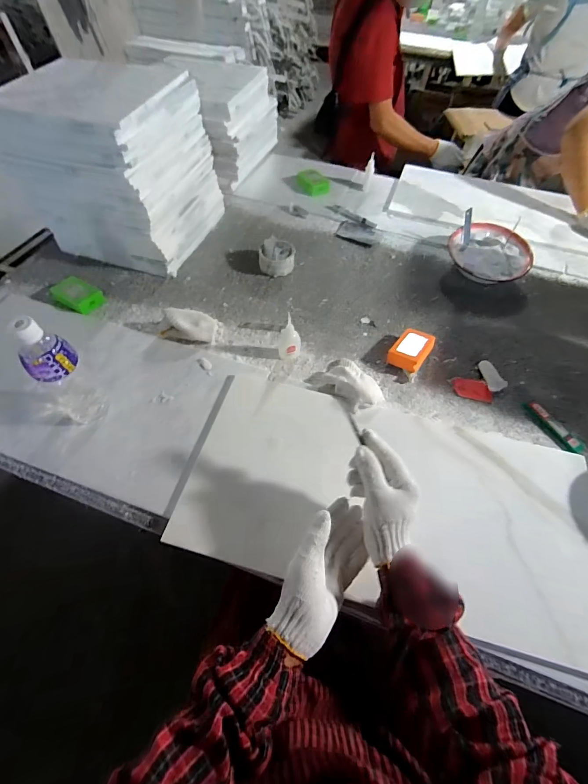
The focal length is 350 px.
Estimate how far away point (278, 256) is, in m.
0.822
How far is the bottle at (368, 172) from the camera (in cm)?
105.7
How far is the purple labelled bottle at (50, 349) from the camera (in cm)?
47.3
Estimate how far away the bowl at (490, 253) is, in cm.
87.2
